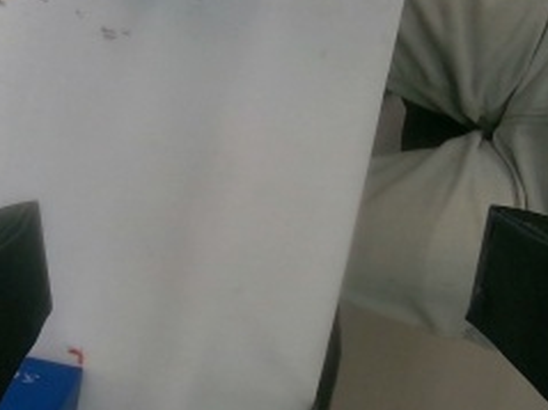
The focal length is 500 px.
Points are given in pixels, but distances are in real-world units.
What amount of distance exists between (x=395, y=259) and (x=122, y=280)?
0.801 ft

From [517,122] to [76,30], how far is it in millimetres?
373

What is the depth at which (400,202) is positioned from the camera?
0.445 m

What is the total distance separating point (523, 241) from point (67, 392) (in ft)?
0.803

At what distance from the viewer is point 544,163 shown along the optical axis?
43.7 cm

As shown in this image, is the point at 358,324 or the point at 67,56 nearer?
the point at 67,56

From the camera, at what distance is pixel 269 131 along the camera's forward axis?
11.43 inches

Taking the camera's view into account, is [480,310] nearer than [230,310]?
Yes

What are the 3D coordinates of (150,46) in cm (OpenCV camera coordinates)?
(-7.1, -9.0, 27.8)

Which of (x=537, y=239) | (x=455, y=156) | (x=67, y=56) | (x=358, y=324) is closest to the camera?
(x=537, y=239)

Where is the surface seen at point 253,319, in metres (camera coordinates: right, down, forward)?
(-0.013, 0.068, 0.295)

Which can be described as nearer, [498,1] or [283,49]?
[283,49]

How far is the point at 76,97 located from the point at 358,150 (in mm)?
165

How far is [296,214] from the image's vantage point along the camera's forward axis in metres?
0.295

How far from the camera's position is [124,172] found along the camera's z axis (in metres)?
0.279

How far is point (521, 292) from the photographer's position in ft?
0.293

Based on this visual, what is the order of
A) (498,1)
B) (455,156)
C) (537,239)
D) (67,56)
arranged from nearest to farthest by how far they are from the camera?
(537,239)
(67,56)
(498,1)
(455,156)

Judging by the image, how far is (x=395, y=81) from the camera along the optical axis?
1.564 ft

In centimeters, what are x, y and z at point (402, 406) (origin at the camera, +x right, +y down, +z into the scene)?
(24.9, 39.8, 101.1)

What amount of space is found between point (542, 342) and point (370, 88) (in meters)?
0.231

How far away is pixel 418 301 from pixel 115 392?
0.912ft

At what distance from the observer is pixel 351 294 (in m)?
0.455

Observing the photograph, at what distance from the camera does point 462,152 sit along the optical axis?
47.8 centimetres
